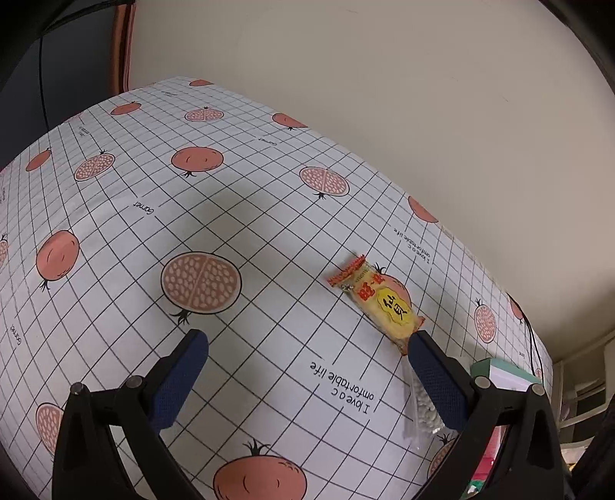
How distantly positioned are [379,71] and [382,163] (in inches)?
7.00

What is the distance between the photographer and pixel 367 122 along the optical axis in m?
0.357

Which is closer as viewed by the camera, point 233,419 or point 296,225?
point 233,419

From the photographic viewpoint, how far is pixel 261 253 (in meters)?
0.221

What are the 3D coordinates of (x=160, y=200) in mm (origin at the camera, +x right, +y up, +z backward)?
(-159, 69, -215)

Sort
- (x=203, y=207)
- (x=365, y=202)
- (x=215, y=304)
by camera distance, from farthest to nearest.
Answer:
(x=365, y=202), (x=203, y=207), (x=215, y=304)

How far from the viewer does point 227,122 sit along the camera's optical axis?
33.1 cm

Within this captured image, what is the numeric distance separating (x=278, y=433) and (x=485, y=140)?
1.561 ft

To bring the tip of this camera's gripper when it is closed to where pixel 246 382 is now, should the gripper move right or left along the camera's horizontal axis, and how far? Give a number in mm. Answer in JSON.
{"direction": "left", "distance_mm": 45}

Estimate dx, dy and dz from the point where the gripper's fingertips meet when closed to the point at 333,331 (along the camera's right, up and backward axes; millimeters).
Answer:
(24, -25, -71)

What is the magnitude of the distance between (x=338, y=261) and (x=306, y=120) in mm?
315

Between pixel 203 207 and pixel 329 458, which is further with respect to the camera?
pixel 203 207

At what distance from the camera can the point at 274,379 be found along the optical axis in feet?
0.545

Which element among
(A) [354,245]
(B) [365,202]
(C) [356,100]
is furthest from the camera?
(C) [356,100]

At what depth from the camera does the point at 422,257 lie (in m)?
0.294

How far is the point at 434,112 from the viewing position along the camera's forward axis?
0.292 meters

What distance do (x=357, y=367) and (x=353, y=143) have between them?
0.358 meters

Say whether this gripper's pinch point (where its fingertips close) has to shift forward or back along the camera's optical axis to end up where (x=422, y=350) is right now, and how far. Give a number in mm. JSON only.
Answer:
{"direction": "back", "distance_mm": 40}

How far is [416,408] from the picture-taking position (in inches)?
7.16

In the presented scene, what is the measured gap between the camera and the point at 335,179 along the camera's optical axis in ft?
1.054

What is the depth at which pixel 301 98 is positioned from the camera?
385mm

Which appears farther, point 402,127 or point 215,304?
point 402,127

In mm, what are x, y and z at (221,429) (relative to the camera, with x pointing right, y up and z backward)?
(-62, -120, -133)

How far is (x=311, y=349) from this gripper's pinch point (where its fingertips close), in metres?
0.068

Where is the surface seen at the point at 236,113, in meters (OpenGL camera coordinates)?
(-0.129, 0.278, -0.356)

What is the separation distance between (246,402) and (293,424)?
0.130 feet

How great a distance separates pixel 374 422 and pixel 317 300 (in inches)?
4.94
